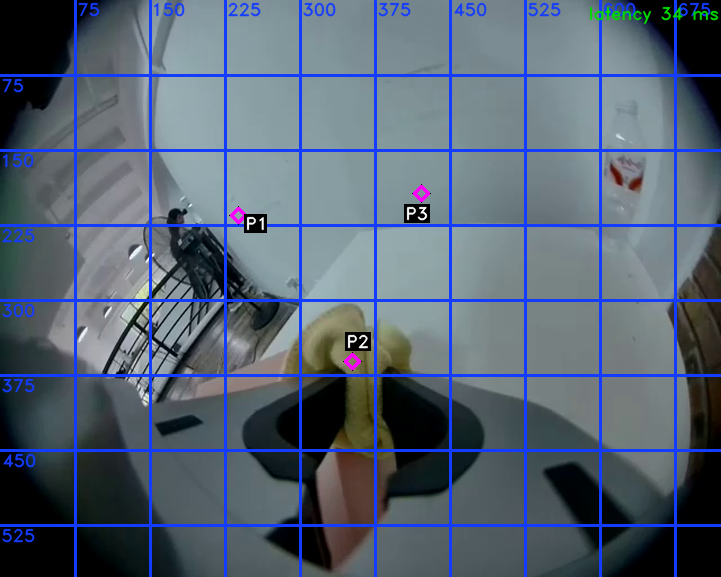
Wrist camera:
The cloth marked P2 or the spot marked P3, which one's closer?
The cloth marked P2.
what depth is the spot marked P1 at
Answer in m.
0.874m.
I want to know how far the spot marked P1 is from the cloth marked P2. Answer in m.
1.200m.
